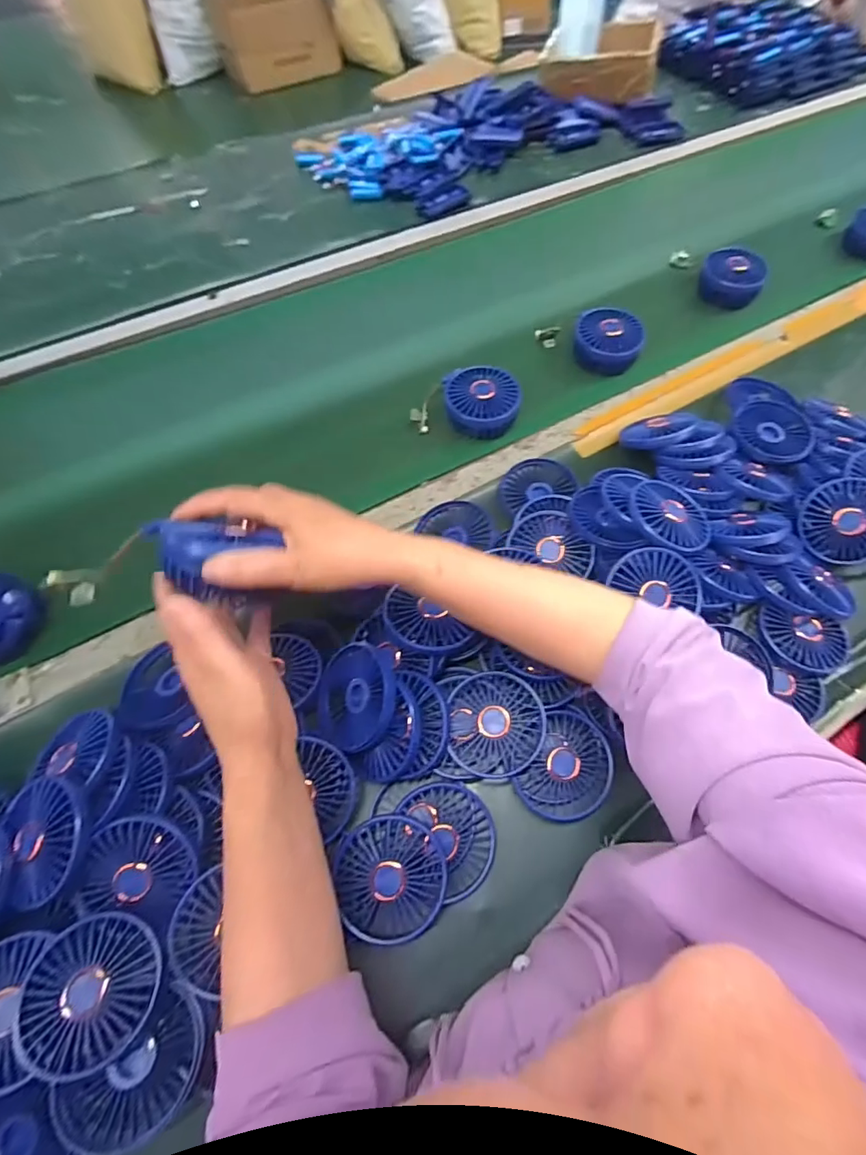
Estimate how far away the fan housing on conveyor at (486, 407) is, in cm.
63.5
